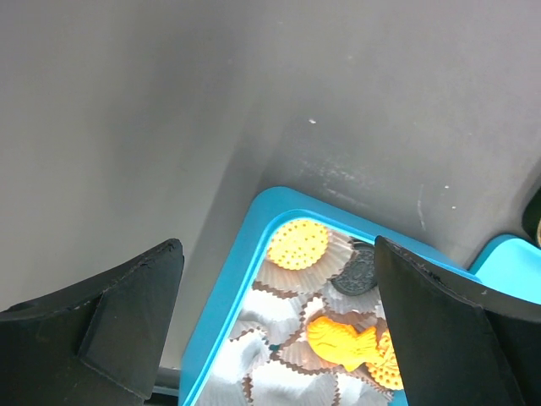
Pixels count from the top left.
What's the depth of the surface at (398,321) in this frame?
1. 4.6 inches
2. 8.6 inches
1.

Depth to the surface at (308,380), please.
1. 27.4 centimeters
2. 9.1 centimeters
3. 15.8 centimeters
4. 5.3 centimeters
1.

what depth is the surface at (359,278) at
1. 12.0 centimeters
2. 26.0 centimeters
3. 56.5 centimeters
2.

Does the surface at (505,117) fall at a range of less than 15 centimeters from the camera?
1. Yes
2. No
2.

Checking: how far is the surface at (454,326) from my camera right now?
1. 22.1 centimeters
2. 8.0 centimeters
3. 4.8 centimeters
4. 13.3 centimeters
2.

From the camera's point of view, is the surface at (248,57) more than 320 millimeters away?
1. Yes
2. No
2.

